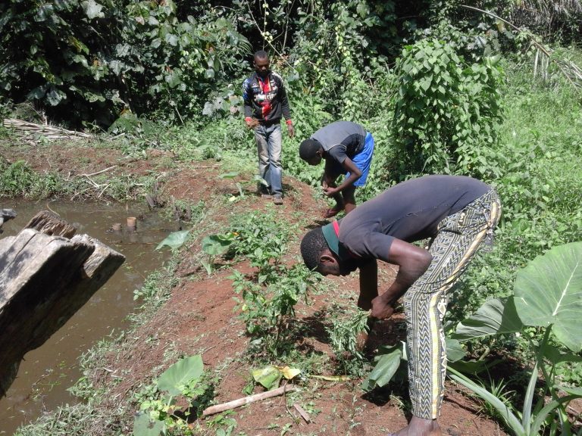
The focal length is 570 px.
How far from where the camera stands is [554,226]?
542 cm

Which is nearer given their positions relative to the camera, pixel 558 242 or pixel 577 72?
pixel 558 242

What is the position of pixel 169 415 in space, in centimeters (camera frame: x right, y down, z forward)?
(-73, 119, 342)

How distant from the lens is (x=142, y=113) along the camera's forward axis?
10.6 metres

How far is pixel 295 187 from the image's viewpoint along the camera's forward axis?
7.55 metres

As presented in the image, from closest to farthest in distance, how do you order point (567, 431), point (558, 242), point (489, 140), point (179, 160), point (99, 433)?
point (567, 431) < point (99, 433) < point (558, 242) < point (489, 140) < point (179, 160)

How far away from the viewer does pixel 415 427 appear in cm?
287

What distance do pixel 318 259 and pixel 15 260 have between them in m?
1.86

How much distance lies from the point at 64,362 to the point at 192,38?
7.15 m

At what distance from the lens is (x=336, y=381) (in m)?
3.60

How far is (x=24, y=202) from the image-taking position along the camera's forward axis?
825 centimetres

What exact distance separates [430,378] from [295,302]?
1.11 metres

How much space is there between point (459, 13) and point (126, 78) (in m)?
6.57

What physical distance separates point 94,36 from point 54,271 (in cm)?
969

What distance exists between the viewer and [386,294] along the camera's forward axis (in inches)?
122

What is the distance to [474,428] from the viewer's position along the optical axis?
10.6 feet

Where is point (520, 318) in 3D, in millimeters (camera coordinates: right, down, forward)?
(1104, 482, 2732)

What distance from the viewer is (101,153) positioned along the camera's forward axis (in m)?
9.12

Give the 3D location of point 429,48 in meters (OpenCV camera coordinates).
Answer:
(1.64, -2.01, 6.75)

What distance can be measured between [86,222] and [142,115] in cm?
344

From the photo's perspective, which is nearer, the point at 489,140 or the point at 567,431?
the point at 567,431

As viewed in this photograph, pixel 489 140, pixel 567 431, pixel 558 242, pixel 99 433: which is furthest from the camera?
pixel 489 140
